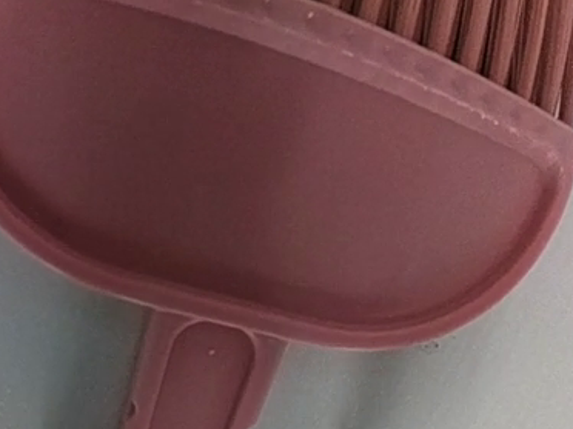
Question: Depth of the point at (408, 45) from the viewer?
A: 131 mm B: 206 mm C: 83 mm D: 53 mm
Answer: C

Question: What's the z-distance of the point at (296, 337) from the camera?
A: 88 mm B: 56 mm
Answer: A

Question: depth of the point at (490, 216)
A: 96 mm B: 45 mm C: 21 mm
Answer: A

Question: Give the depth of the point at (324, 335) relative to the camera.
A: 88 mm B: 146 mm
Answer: A

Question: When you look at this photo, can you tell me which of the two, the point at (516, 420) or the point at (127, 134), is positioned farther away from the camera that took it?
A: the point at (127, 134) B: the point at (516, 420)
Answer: B

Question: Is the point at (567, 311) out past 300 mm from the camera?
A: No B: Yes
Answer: A

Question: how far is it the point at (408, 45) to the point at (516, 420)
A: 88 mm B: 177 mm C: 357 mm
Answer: A

